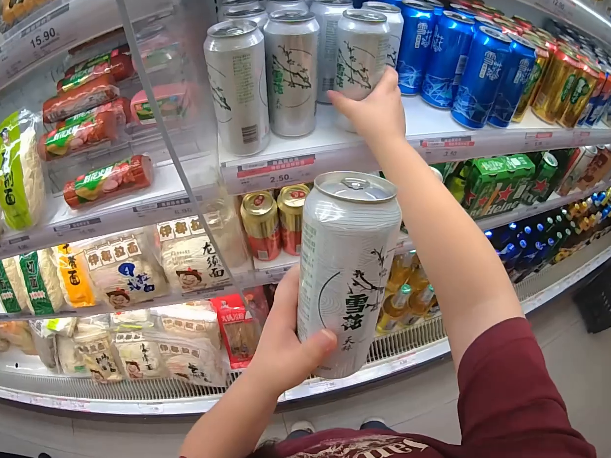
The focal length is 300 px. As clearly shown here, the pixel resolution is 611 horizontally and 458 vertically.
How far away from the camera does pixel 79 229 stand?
1.197ft

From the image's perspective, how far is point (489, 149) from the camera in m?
0.431

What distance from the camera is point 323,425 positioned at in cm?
108.8

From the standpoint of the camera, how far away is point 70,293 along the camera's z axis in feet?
1.771

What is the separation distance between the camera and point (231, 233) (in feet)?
1.784

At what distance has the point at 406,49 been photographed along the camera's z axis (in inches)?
15.81

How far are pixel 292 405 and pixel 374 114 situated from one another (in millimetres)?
1006

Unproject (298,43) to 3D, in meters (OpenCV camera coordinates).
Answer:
(-0.008, -0.210, 0.298)

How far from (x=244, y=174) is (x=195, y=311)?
535 millimetres

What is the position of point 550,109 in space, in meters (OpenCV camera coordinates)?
(0.510, -0.243, 0.438)

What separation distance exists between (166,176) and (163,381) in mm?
731

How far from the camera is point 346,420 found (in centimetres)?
111.1

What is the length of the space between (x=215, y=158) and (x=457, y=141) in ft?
1.169

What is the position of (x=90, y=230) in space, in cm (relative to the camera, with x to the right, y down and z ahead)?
(-32.6, 0.5, 37.6)

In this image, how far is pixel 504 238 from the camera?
0.831 meters

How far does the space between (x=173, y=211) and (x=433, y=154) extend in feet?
1.258

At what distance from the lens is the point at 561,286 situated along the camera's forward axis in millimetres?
986
